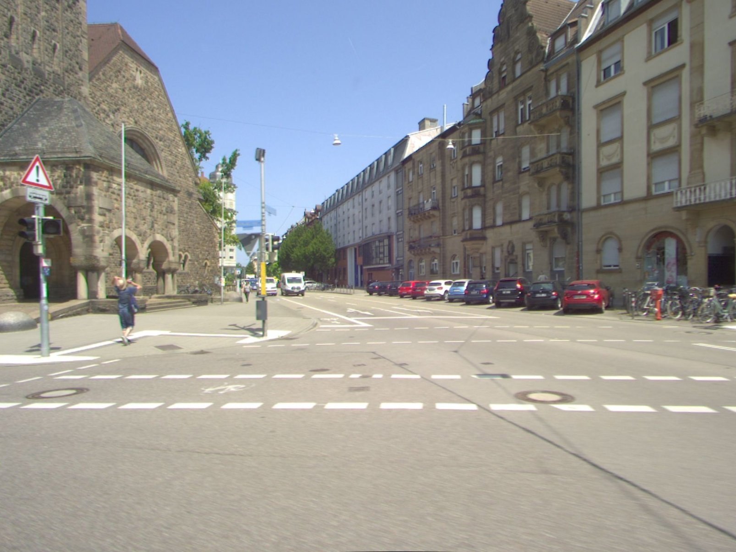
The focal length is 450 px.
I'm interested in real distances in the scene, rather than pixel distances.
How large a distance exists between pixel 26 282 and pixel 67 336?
12.1 meters

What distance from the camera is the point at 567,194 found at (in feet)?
95.7

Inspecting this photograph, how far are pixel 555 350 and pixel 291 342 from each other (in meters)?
7.55

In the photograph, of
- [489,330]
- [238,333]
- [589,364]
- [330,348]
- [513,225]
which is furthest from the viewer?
[513,225]

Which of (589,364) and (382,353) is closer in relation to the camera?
(589,364)

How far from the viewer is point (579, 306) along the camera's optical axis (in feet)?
64.7

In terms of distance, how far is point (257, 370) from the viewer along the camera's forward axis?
28.8 ft

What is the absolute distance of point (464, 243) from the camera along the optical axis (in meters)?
40.2

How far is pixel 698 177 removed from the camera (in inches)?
812

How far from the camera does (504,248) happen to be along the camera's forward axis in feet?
118

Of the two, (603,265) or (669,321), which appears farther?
(603,265)

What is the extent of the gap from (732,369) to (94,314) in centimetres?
2278

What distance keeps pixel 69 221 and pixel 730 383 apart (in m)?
24.2

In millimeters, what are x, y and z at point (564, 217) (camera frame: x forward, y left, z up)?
(28813, -12864, 3699)

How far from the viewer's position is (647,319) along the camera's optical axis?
17.6m

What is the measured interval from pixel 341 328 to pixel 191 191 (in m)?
31.9

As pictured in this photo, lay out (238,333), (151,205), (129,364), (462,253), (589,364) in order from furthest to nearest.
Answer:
(462,253) > (151,205) > (238,333) > (129,364) > (589,364)

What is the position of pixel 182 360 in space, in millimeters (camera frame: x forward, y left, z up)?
(10443, 4149, -1829)

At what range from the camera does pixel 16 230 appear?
23610 mm

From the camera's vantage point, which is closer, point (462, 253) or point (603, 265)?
point (603, 265)

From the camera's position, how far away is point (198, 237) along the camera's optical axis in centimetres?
4473

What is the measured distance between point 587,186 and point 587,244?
348cm

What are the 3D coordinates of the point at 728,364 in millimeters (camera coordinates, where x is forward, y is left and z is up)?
(8111, -6851, -1617)
